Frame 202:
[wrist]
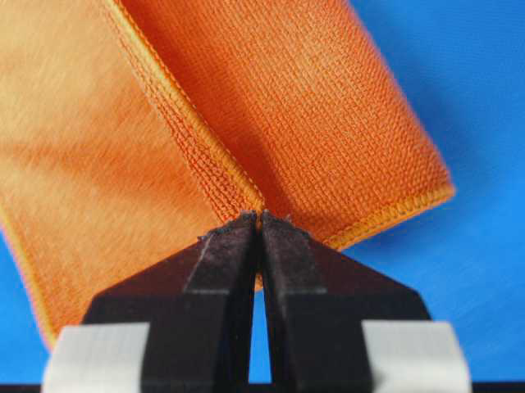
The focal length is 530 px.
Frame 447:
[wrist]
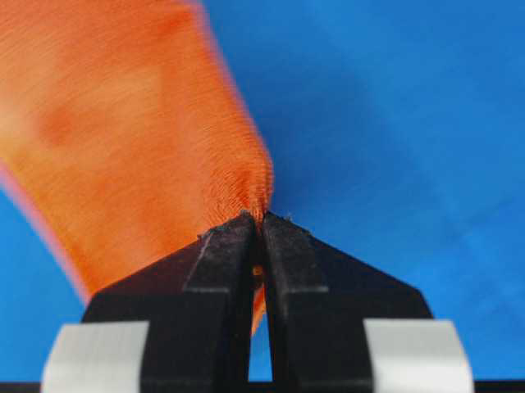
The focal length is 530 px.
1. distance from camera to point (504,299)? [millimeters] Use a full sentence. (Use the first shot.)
The distance from the camera to point (504,299) is 202 mm.
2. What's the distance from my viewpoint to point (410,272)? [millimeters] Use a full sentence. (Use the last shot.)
The distance between the lens and point (410,272) is 261 mm.
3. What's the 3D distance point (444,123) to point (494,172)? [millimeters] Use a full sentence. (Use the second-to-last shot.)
The segment joining point (444,123) and point (494,172) has a length of 27 mm.
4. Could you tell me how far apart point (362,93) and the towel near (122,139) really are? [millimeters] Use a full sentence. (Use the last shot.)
The direct distance between point (362,93) and the towel near (122,139) works out to 123 mm.
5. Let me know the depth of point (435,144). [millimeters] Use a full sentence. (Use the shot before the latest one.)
From the lens, point (435,144) is about 209 mm away.
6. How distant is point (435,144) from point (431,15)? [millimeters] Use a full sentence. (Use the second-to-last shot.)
The Euclidean distance from point (431,15) to point (435,144) measures 51 mm.
